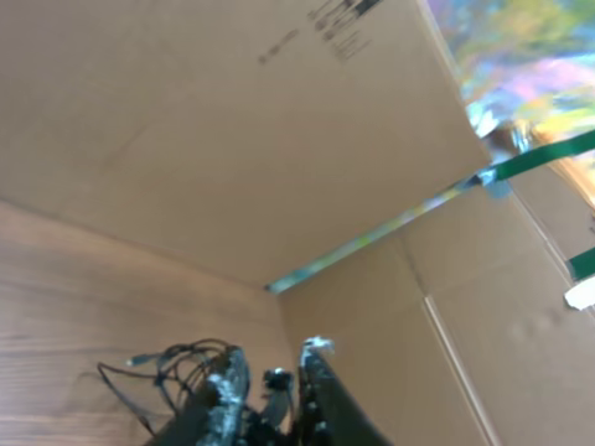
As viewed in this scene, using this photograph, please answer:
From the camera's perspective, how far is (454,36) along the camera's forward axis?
128.7 cm

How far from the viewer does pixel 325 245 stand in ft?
3.863

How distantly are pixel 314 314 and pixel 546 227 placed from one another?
0.652 metres

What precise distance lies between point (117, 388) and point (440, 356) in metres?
0.731

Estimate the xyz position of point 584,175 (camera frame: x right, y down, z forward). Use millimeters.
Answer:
(657, -110, 952)

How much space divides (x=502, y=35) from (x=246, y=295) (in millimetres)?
1067

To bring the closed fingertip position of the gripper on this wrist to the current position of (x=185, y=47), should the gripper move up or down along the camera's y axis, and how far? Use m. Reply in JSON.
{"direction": "up", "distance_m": 0.295}

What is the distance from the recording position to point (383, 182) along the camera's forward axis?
993mm

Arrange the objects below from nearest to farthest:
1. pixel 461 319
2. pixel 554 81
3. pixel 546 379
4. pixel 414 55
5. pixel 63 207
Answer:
pixel 414 55 → pixel 63 207 → pixel 546 379 → pixel 461 319 → pixel 554 81

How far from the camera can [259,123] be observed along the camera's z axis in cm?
74.4

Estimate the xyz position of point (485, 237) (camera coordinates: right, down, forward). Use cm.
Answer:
(46.8, 3.6, 102.9)

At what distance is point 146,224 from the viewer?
885mm

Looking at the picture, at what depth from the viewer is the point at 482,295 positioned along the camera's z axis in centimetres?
98.5

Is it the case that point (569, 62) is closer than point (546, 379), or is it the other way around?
point (546, 379)

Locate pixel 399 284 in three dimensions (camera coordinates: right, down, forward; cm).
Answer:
(27.6, 16.7, 111.2)

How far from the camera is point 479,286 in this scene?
997mm

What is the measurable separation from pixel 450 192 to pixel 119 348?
35.16 inches

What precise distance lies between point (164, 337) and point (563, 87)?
1.144 meters

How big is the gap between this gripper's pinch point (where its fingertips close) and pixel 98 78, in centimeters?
62.8

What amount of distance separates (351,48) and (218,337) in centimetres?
72.1

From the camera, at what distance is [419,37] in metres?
0.683

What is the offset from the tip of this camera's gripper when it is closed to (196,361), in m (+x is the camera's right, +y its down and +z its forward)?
(-0.224, 0.279, 0.804)

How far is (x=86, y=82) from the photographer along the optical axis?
0.587m

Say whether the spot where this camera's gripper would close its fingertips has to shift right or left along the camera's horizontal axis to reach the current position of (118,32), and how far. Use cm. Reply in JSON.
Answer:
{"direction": "left", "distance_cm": 24.4}

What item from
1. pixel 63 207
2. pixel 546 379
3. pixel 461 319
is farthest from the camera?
pixel 461 319

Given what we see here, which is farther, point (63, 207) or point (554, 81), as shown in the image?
point (554, 81)

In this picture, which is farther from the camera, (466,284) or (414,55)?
(466,284)
